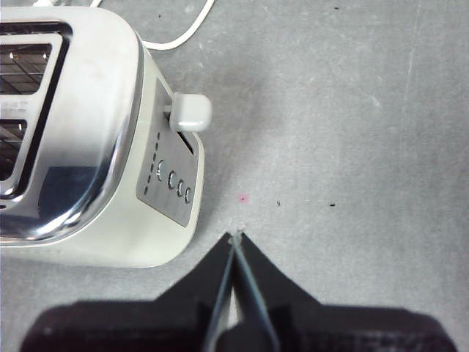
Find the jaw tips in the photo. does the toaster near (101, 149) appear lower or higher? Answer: higher
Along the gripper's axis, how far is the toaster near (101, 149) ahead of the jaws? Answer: 5 centimetres
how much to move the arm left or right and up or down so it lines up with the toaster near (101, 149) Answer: left: 7 centimetres and up: 2 centimetres
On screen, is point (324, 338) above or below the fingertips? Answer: below
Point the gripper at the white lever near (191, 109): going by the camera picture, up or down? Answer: up
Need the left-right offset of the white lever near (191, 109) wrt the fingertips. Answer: left: 3 centimetres
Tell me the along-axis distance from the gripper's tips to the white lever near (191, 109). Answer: 12 centimetres
